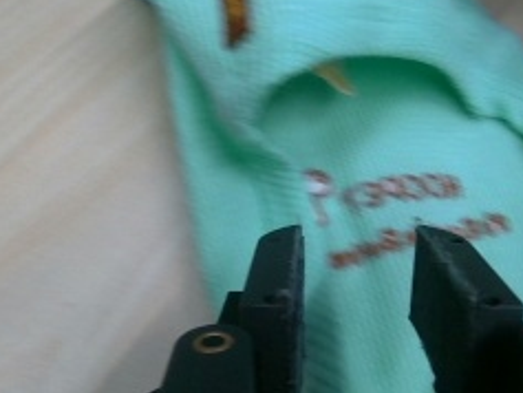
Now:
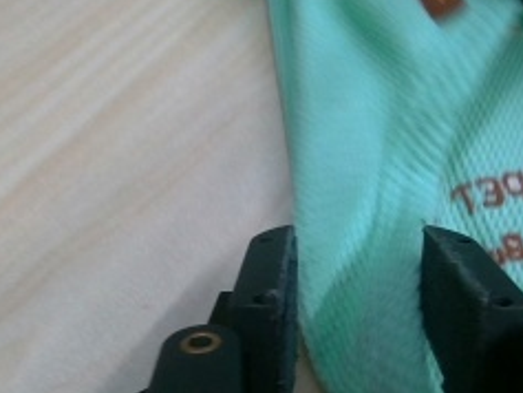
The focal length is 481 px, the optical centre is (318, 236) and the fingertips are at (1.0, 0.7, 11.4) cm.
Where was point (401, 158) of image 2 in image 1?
[280, 169]
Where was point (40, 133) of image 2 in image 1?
out of view
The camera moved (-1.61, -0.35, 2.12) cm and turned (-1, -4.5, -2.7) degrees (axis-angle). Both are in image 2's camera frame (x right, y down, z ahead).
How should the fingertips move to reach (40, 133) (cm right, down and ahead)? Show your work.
Same point in image 1: out of view, so can't triangulate
Depth by eye ≈ 13.5 cm
Right of the camera = (x - centre x) * depth / focal length = (40 - 318) * 13.5 / 481 = -7.8 cm
Down from the camera = (y - centre y) * depth / focal length = (133 - 236) * 13.5 / 481 = -2.9 cm
From the fingertips = (right, down, depth) - fingertips = (-7.8, -2.9, 13.5) - (1.0, 0.7, 11.4) = (-8.8, -3.6, 2.1) cm
If I closed now, would that point be between the fingertips? no
